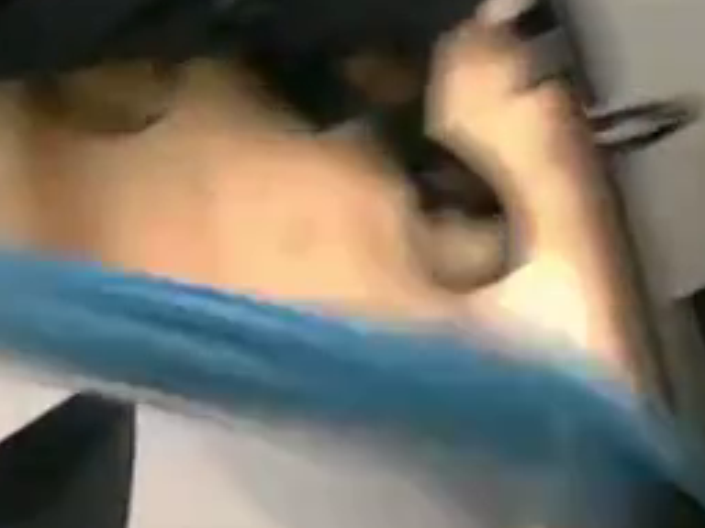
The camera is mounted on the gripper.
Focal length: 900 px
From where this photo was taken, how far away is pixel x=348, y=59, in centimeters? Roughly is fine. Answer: 44
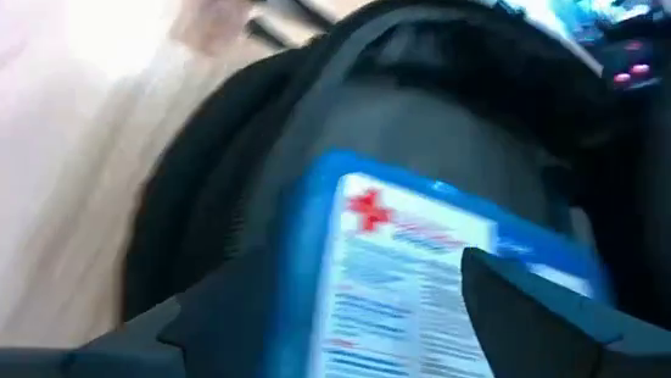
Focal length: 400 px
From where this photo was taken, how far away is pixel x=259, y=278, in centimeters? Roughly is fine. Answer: 9
